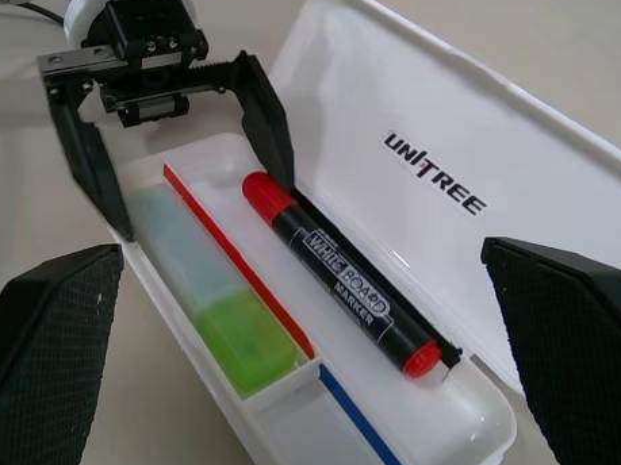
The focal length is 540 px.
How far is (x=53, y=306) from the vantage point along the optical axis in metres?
0.07

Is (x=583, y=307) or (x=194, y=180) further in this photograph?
(x=194, y=180)

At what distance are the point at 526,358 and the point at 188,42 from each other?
0.645 feet

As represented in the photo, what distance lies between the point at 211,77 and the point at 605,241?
0.19 meters

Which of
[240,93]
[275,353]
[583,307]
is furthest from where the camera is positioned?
[240,93]

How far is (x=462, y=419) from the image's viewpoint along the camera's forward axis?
21.0 cm

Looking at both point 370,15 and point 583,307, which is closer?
point 583,307

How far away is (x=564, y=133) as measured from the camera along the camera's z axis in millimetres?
215

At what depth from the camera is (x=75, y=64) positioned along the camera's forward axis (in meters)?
0.22

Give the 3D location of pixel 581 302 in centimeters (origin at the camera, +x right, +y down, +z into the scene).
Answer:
(3.6, 0.9, 7.6)

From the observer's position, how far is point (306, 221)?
249 mm

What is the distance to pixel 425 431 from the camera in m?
0.20

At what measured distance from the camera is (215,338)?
0.691 feet

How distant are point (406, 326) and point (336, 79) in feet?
0.45

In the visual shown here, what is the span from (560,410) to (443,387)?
0.471 feet

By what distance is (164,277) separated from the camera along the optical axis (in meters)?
0.23

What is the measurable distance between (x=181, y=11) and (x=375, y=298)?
0.15m

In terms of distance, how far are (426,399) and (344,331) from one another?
0.138 feet

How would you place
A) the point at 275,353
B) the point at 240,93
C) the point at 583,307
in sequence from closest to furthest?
the point at 583,307 → the point at 275,353 → the point at 240,93

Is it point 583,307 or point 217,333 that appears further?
point 217,333

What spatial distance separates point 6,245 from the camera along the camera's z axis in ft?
0.76

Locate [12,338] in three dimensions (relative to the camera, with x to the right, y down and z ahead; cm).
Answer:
(-3.6, 1.3, 6.2)

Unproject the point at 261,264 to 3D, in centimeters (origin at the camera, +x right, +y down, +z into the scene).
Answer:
(-2.3, 1.5, 25.1)
